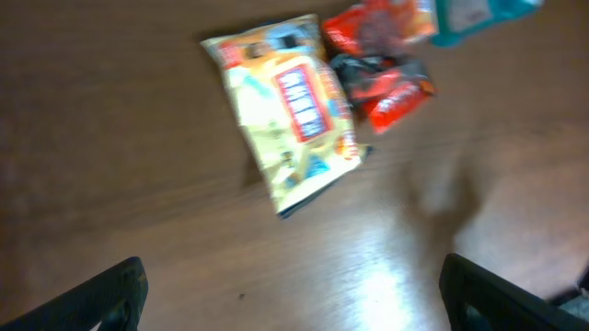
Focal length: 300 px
[request] Is it a move to the right to line the TCP up with the yellow snack bag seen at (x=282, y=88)?
[reply] no
